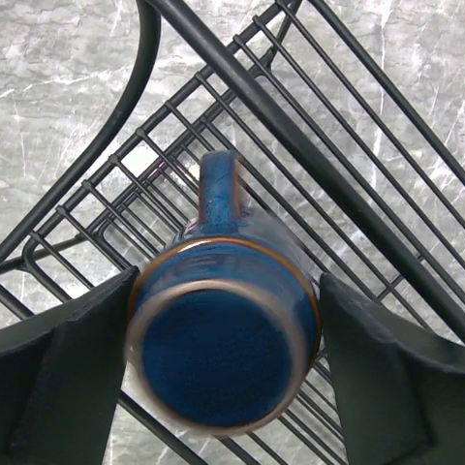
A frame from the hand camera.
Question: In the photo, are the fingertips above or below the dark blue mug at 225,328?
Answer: Above

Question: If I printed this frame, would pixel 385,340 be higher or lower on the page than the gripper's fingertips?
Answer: Lower

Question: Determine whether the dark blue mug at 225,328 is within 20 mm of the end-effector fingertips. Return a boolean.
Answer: False

